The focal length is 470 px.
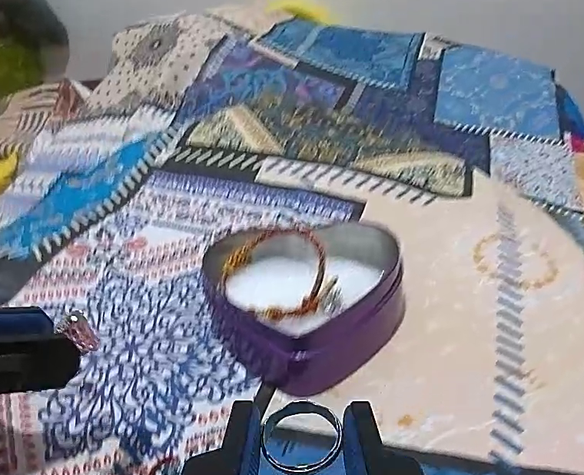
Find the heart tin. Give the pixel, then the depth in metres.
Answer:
(309,299), 0.218 metres

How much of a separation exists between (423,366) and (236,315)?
87 mm

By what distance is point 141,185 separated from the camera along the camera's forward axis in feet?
1.20

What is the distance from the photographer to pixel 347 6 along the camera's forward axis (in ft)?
4.48

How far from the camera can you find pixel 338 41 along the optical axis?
0.82 metres

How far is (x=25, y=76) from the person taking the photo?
1.57 metres

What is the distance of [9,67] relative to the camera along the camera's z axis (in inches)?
58.07

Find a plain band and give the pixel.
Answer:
(300,437)

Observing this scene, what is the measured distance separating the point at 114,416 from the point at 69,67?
6.140 feet

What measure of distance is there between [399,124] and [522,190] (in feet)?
0.64

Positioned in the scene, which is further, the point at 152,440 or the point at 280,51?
the point at 280,51

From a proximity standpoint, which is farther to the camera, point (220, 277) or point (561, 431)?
point (220, 277)

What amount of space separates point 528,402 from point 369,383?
2.79 inches

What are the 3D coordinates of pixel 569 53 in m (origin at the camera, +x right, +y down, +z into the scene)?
(0.867, -0.613, 1.241)

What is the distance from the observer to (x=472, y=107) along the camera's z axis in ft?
2.16

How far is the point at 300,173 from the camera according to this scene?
359 millimetres

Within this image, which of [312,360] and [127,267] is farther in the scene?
[127,267]

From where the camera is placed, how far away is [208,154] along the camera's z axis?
1.265 ft

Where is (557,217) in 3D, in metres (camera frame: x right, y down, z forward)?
(0.303, -0.031, 0.486)
